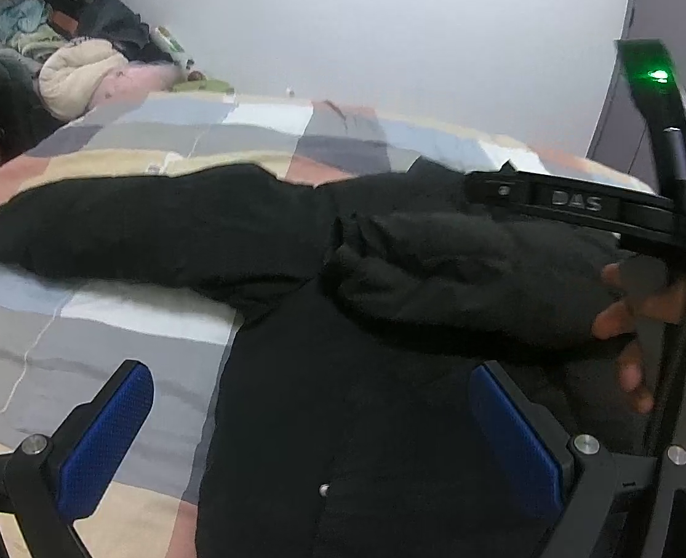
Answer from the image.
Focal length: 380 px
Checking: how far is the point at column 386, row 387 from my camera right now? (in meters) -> I'd estimate 0.293 m.
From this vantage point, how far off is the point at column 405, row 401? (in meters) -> It's roughly 0.283 m from the lens.
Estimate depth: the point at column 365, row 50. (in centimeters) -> I'd say 157.0 cm.
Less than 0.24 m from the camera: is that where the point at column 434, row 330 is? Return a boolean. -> False
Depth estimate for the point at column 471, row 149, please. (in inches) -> It's about 32.7 in away.
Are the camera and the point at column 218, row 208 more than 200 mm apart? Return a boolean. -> True
